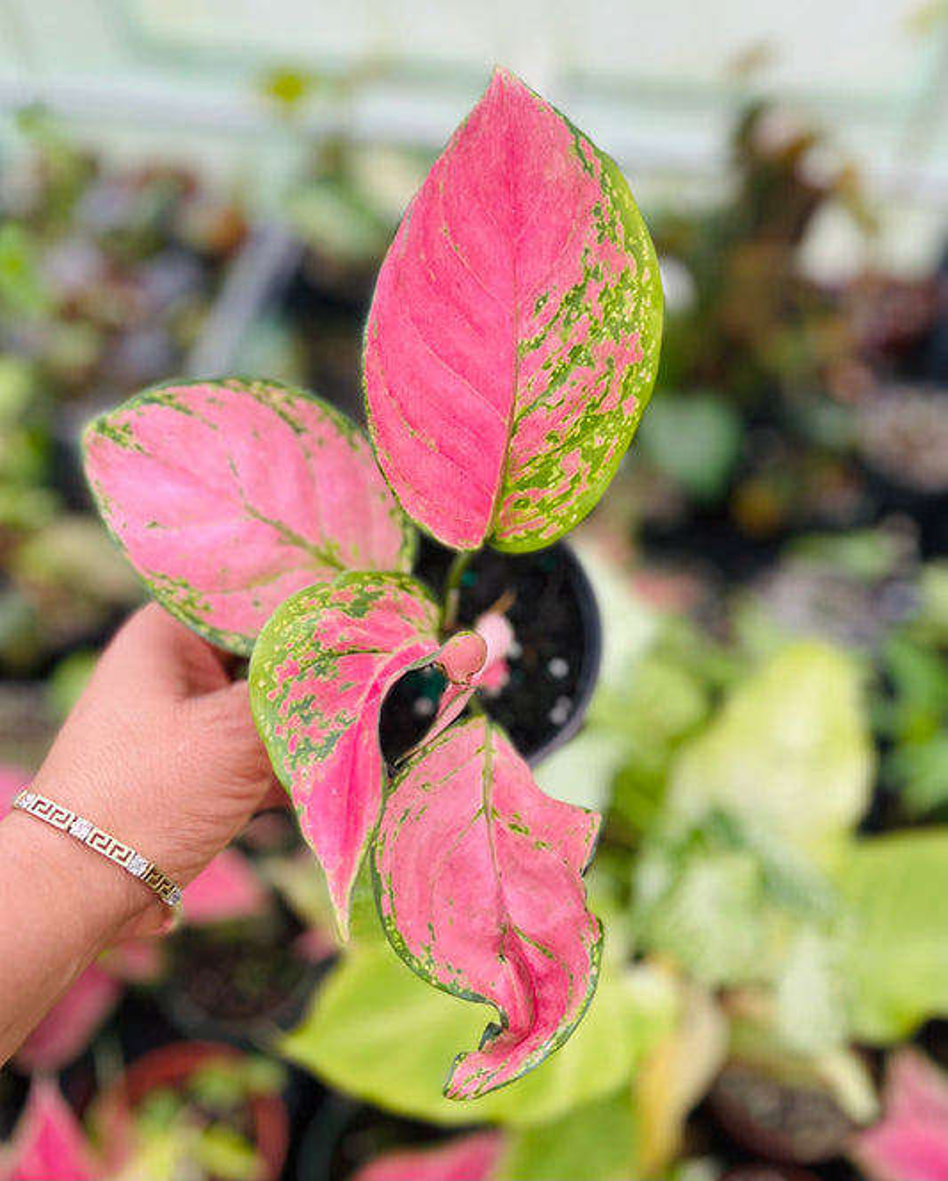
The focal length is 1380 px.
[INFO] the greek key pattern bracelet at <100, 843> maximum length: 6 cm
[INFO] est. length of the pink leaf at <511, 329>: 12 cm
[INFO] the black plastic pot at <532, 657> camera distance: 48 cm
[INFO] the greek key pattern bracelet at <100, 843> to the black plastic pot at <532, 657> straight line: 16 cm
